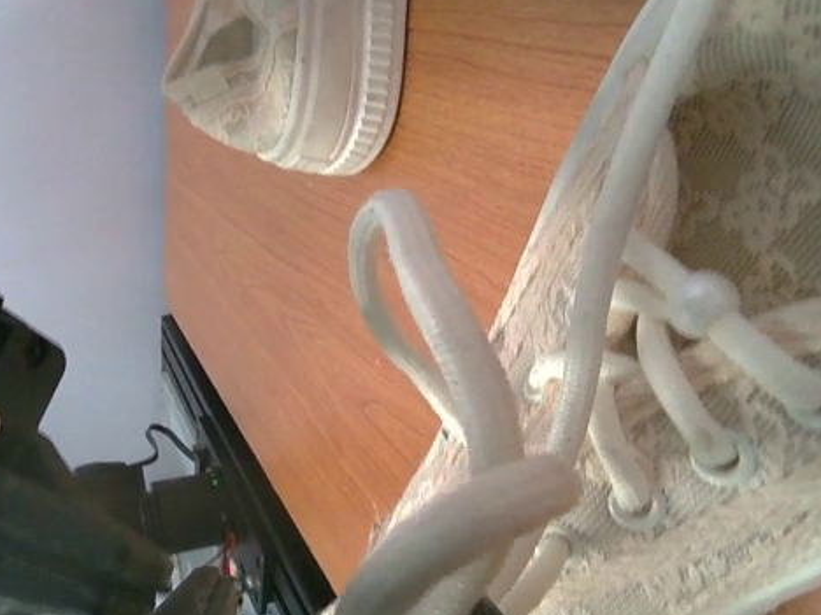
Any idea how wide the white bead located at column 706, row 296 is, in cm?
1.0 centimetres
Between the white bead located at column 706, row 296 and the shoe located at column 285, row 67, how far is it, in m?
0.203 metres
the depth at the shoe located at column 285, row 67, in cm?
26.2 centimetres
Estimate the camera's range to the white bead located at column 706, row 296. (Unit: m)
0.100 metres
